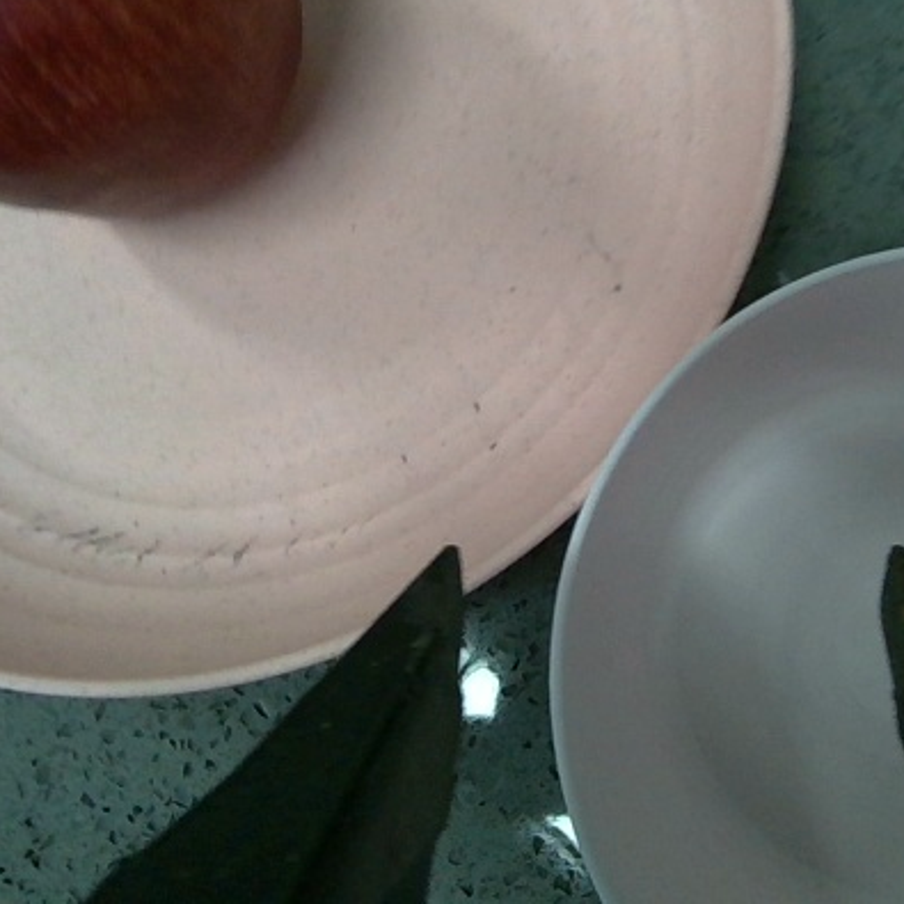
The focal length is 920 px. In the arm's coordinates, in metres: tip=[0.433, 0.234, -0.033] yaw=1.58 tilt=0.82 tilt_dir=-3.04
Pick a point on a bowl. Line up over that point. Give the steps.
Bowl: at (879, 470)
Spot straight below the gripper: (659, 596)
Offset right in the image ~ 0.039 m
Offset up in the image ~ 0.023 m
Image right, in the arm's axes = (cos(yaw), sin(yaw)) = (cos(1.58), sin(1.58)) = (-0.009, 1.000)
Image up, in the arm's axes = (-sin(yaw), cos(yaw)) = (-1.000, -0.009)
Move = offset right * image right + offset up * image up = 0.039 * (-0.009, 1.000) + 0.023 * (-1.000, -0.009) = (-0.023, 0.039) m
Goal = tip + move = (0.433, 0.234) + (-0.023, 0.039) = (0.410, 0.273) m
Distance to move = sqrt((-0.023)**2 + 0.039**2) = 0.045 m
Already lined up (within 0.02 m)? 0.045 >= 0.02, so no
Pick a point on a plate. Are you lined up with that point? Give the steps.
Plate: at (422, 264)
Spot straight below the gripper: (659, 596)
Offset right in the image ~ -0.046 m
Offset up in the image ~ 0.063 m
Image right, in the arm's axes = (cos(yaw), sin(yaw)) = (cos(1.58), sin(1.58)) = (-0.009, 1.000)
Image up, in the arm's axes = (-sin(yaw), cos(yaw)) = (-1.000, -0.009)
Move = offset right * image right + offset up * image up = -0.046 * (-0.009, 1.000) + 0.063 * (-1.000, -0.009) = (-0.063, -0.047) m
Goal = tip + move = (0.433, 0.234) + (-0.063, -0.047) = (0.370, 0.187) m
Distance to move = sqrt((-0.063)**2 + (-0.047)**2) = 0.079 m
Lined up (within 0.02 m)? 0.079 >= 0.02, so no
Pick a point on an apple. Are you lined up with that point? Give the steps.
Apple: at (56, 12)
Spot straight below the gripper: (659, 596)
Offset right in the image ~ -0.080 m
Offset up in the image ~ 0.074 m
Image right, in the arm's axes = (cos(yaw), sin(yaw)) = (cos(1.58), sin(1.58)) = (-0.009, 1.000)
Image up, in the arm's axes = (-sin(yaw), cos(yaw)) = (-1.000, -0.009)
Move = offset right * image right + offset up * image up = -0.080 * (-0.009, 1.000) + 0.074 * (-1.000, -0.009) = (-0.073, -0.081) m
Goal = tip + move = (0.433, 0.234) + (-0.073, -0.081) = (0.360, 0.153) m
Distance to move = sqrt((-0.073)**2 + (-0.081)**2) = 0.109 m
Lined up (within 0.02 m)? 0.109 >= 0.02, so no
